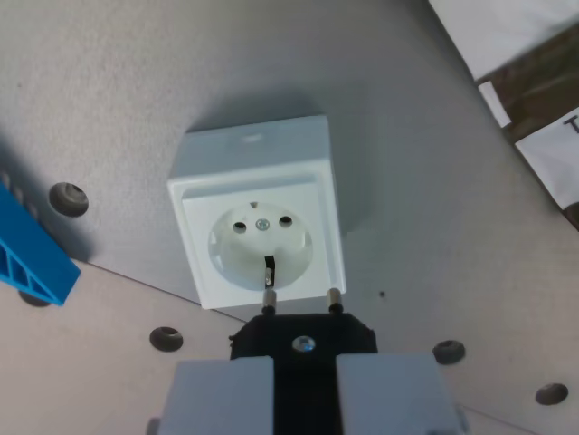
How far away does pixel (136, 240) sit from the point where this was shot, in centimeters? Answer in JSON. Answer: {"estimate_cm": 26.6}
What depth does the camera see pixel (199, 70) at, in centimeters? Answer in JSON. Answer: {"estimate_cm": 22.4}
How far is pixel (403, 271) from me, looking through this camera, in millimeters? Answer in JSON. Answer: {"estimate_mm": 273}
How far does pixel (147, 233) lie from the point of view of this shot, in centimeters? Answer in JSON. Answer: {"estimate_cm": 26.4}
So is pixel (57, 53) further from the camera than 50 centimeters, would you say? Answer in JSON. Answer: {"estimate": false}
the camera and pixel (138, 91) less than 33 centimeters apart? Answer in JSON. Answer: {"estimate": true}
